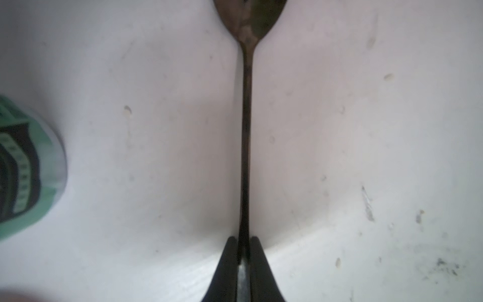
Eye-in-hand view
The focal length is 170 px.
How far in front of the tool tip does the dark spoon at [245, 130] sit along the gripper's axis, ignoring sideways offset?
2 centimetres
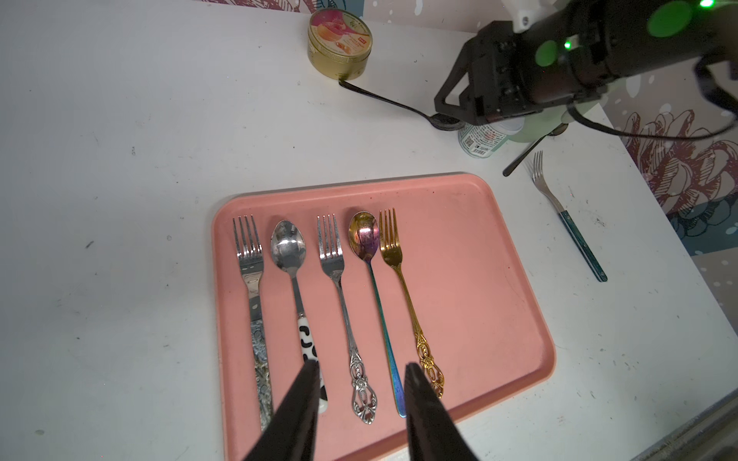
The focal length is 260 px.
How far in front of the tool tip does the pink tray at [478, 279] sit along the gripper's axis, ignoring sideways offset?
22 centimetres
